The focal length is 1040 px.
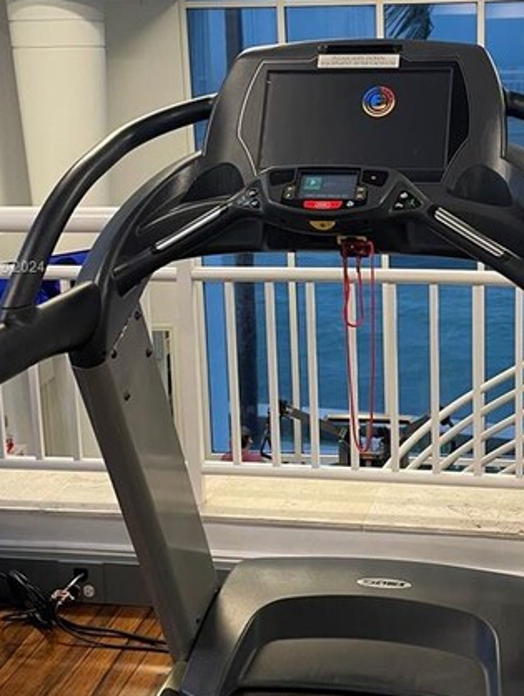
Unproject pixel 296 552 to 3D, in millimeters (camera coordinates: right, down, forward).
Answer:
(105, 586, 3062)

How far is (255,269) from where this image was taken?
2.89 meters

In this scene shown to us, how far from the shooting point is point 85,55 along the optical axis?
7585mm

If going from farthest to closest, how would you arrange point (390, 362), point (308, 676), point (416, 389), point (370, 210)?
point (416, 389) > point (390, 362) > point (308, 676) > point (370, 210)

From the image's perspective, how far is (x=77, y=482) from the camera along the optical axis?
335 cm

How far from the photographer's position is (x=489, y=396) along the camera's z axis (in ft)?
26.0

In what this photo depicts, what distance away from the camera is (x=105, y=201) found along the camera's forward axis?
26.2 ft

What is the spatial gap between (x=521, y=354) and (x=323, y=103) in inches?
49.3

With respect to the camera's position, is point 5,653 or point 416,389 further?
point 416,389

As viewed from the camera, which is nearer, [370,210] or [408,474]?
[370,210]

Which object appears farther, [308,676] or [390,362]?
[390,362]

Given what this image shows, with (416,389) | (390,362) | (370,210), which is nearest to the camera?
(370,210)

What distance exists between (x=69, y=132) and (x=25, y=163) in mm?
859

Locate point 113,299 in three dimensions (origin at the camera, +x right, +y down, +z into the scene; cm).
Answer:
(-28, -9, 202)

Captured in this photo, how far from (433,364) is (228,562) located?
840 millimetres

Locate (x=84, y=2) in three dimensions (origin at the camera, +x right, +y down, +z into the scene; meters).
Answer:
(-1.28, -2.49, 7.48)

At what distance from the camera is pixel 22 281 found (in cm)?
180

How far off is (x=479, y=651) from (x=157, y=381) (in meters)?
0.89

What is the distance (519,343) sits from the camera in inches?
112

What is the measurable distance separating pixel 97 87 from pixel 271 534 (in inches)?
215

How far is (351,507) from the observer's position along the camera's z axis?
3.06 metres

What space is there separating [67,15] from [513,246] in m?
6.36

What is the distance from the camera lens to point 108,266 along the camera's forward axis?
1.97 meters
